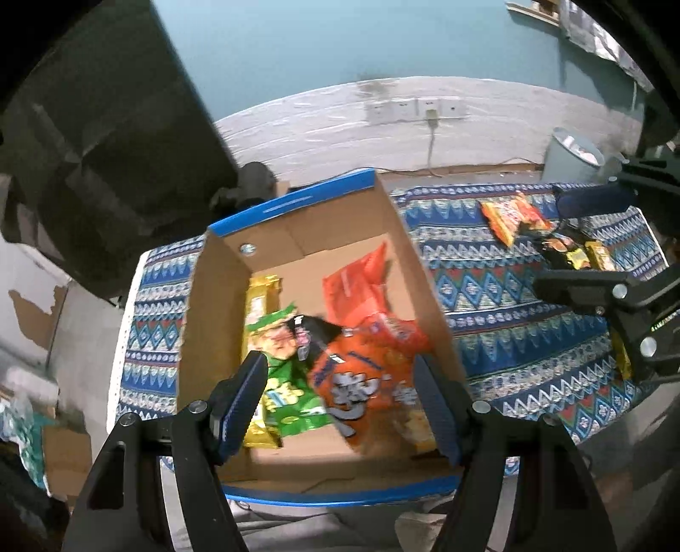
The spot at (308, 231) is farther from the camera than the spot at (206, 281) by 6.0 cm.
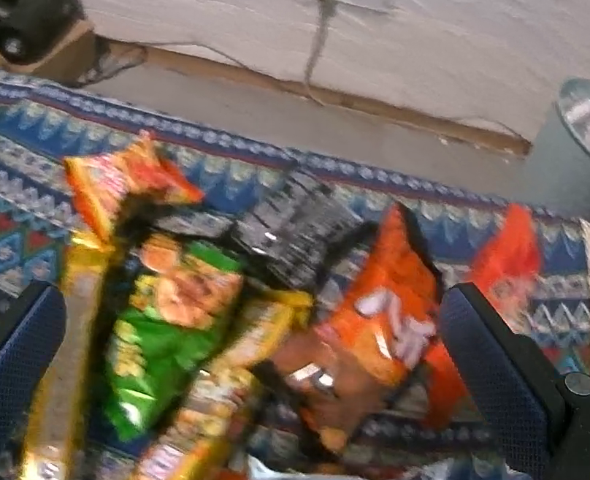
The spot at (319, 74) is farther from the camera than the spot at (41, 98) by 55.2 cm.
